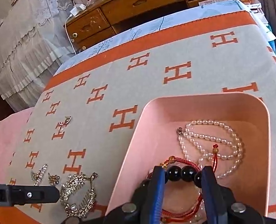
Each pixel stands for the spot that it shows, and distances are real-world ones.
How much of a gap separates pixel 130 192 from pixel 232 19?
0.372 metres

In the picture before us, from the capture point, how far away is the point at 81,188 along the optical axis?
0.249 m

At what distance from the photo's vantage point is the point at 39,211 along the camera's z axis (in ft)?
0.883

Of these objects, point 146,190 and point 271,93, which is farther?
point 271,93

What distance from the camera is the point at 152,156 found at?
20.6 cm

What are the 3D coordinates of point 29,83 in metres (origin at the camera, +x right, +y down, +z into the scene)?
(-1.051, -0.281, 1.586)

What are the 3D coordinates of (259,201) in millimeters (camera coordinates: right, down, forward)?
(97, 75, 120)

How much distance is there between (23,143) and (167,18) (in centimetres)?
53.0

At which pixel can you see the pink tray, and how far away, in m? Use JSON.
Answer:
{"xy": [132, 144], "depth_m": 0.185}

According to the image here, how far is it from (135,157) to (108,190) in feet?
0.239

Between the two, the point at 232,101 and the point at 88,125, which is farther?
the point at 88,125

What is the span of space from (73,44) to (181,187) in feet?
4.485

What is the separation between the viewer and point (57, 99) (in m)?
0.492

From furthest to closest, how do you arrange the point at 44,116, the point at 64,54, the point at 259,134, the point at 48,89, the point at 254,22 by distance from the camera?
the point at 64,54 > the point at 48,89 > the point at 44,116 > the point at 254,22 > the point at 259,134

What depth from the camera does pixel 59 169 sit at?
0.986 ft

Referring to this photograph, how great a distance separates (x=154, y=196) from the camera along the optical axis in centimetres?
8.6

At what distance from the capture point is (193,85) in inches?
10.17

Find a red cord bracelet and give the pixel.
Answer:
[181,214]

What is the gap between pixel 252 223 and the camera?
0.178 ft

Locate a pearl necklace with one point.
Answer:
(213, 137)
